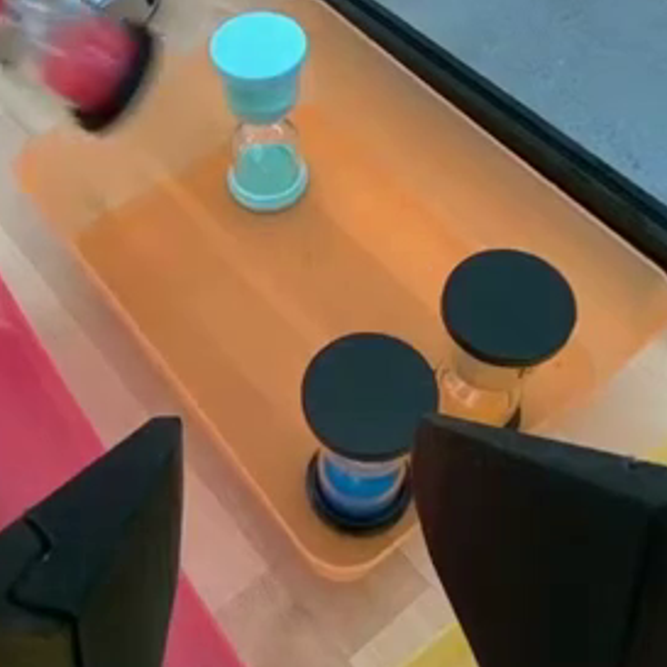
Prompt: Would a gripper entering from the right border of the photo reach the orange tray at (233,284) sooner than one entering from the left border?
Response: no

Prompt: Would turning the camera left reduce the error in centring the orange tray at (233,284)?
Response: yes

